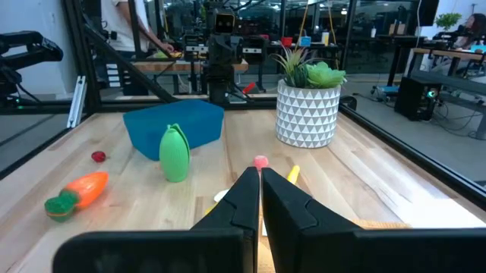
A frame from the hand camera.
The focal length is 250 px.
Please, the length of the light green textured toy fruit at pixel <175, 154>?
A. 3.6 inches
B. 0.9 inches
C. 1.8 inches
A
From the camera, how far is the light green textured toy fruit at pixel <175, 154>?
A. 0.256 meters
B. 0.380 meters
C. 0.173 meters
B
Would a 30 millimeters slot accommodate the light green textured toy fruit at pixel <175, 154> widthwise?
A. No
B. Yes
A
